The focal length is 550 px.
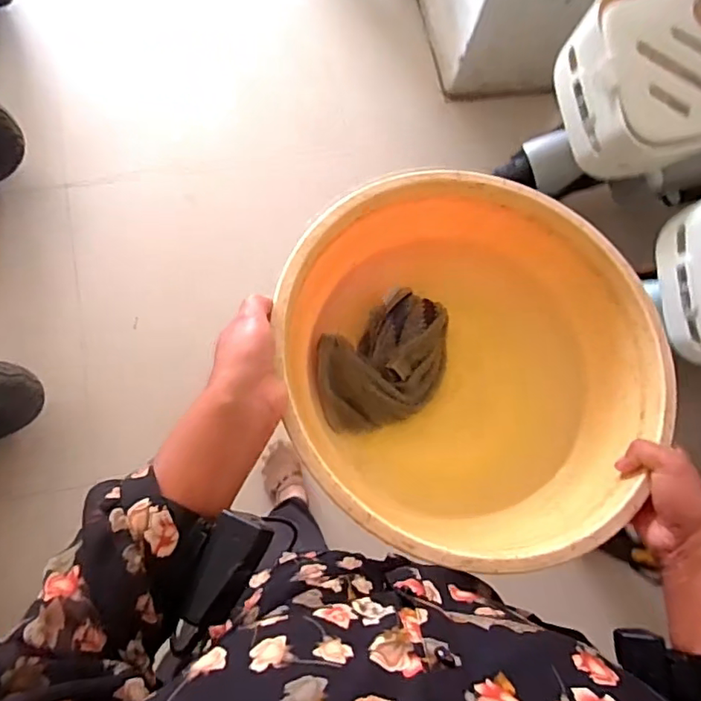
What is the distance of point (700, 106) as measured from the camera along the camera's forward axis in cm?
98.5

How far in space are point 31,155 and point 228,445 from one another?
5.426ft

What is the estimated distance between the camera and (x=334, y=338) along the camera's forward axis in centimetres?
57.1

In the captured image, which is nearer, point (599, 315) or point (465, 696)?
point (465, 696)

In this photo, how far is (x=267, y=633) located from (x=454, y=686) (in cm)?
9.6

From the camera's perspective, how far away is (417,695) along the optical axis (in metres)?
0.250

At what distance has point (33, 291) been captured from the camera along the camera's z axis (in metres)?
1.555

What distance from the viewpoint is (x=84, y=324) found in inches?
60.74

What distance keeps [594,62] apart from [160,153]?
123.2 centimetres

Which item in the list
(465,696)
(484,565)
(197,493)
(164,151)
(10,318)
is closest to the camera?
(465,696)

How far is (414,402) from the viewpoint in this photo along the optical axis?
22.29 inches

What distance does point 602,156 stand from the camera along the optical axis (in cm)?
106.8

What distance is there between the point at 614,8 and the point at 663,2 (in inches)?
3.67

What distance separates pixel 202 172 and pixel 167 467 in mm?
1521

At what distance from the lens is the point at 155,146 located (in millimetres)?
1697

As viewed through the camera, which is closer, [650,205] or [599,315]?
[599,315]

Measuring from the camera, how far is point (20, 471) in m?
1.590

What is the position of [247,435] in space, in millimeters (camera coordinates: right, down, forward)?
(-72, 60, 388)

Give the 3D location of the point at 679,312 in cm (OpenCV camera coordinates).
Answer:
(59.5, -6.9, 100.0)

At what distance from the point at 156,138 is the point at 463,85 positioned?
0.982 meters

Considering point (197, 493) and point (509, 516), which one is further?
point (509, 516)

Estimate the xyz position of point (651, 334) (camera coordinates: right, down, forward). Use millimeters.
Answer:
(287, -15, 528)

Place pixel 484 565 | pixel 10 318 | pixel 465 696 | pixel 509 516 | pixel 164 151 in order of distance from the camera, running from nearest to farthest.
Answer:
pixel 465 696
pixel 484 565
pixel 509 516
pixel 10 318
pixel 164 151
